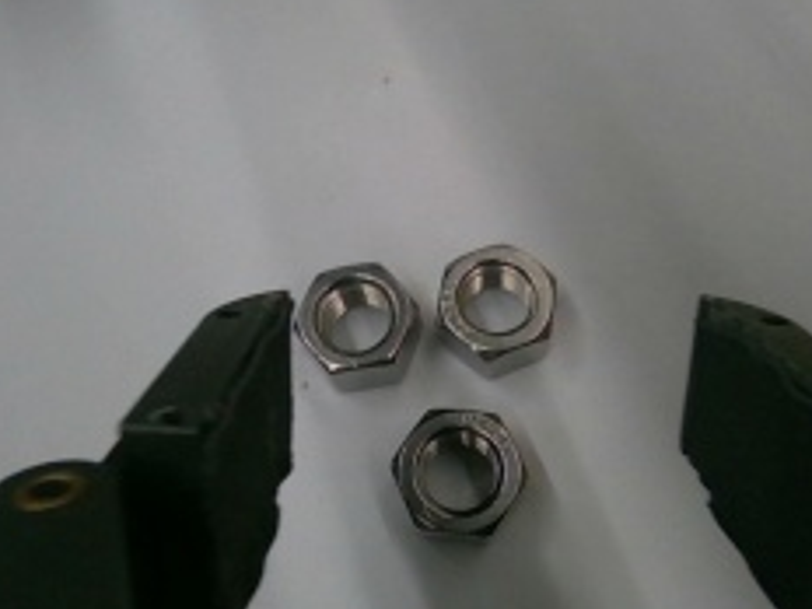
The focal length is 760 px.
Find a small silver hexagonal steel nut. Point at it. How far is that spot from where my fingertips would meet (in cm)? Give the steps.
Where the fingertips would meet: at (475, 334), depth ≈ 11.2 cm
Small silver hexagonal steel nut: at (358, 285), depth ≈ 14.2 cm
Ahead = object depth - fingertip depth = 14.2 - 11.2 = 3.0 cm
Right of the fingertips ≈ -1.9 cm
Down from the fingertips ≈ -0.7 cm
Distance = √(ahead² + right² + down²) = √(3.0² + (-1.9)² + (-0.7)²) = 3.6 cm
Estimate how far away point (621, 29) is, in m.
0.176
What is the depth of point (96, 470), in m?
0.067
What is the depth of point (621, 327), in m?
0.147
